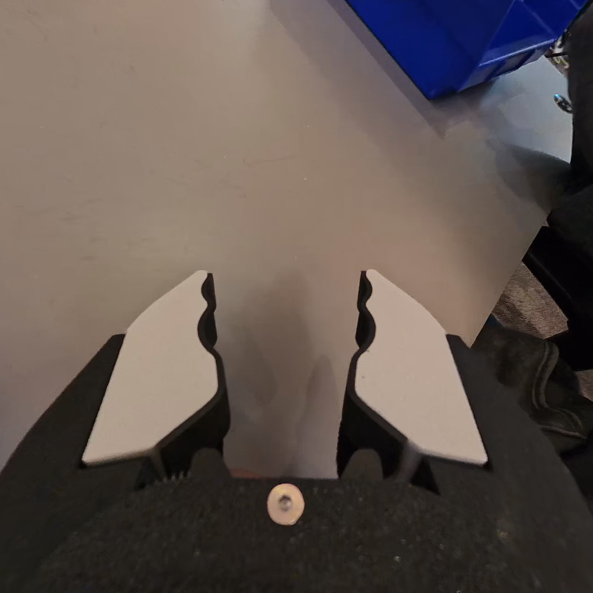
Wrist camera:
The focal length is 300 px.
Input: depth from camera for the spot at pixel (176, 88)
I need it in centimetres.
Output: Estimated at 21.6 cm.
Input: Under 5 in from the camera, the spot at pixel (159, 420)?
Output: yes
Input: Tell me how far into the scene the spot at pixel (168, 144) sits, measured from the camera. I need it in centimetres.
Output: Looks like 19.9 cm.
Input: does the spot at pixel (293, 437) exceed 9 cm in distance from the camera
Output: yes
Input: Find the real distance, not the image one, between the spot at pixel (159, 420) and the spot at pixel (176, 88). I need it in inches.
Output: Estimated: 9.5 in.
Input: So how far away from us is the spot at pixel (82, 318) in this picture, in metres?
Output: Estimated at 0.150 m.
